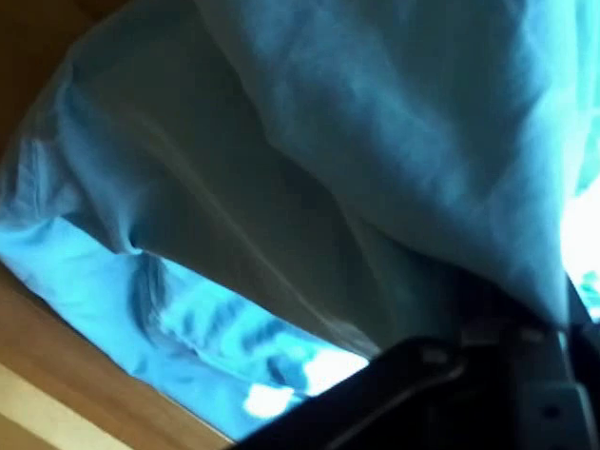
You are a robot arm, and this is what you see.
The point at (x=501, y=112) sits 129 millimeters from the camera.
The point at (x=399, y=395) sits 108 millimeters from the camera.
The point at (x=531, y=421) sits 92 millimeters from the camera.
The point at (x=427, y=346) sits 119 millimeters from the camera.
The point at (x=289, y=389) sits 413 millimeters from the camera.
